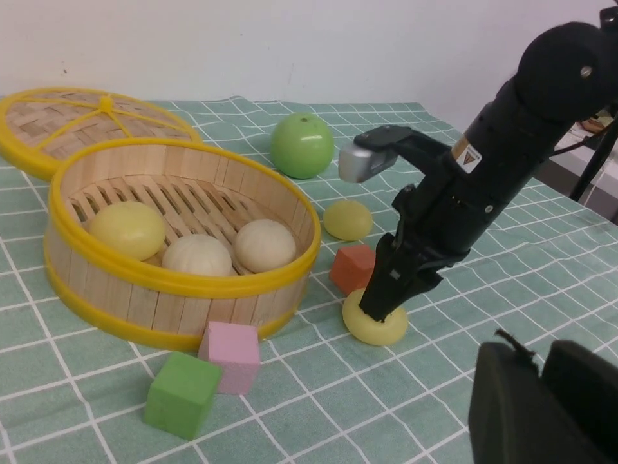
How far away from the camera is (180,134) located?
67.6 cm

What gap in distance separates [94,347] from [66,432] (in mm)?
72

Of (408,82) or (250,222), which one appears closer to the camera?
(250,222)

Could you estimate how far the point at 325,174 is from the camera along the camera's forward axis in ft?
2.452

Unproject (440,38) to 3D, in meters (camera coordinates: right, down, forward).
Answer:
(0.248, -0.366, 1.110)

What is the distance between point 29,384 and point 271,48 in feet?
2.126

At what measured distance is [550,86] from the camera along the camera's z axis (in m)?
0.356

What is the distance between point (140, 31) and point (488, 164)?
52.4 centimetres

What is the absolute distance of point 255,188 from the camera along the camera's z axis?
0.567m

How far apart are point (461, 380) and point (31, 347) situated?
327mm

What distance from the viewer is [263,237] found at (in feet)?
1.571

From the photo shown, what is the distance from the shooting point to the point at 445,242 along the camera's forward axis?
0.419 metres

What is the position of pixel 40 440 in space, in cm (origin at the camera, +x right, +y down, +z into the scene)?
(-15.2, 11.8, 32.8)

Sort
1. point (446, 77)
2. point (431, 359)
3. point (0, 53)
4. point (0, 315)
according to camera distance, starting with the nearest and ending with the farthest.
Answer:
point (0, 315), point (431, 359), point (0, 53), point (446, 77)

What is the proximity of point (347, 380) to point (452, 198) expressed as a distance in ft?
0.515

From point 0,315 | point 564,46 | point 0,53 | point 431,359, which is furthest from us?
point 0,53

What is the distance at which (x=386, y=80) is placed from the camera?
107.9 centimetres

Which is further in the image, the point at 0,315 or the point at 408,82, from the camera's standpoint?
the point at 408,82

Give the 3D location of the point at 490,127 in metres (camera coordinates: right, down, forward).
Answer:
(0.120, -0.069, 0.387)

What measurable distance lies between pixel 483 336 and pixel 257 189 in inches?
10.09

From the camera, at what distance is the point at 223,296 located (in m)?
0.402

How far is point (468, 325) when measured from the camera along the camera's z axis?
1.821 ft

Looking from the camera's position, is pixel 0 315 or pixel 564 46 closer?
pixel 564 46
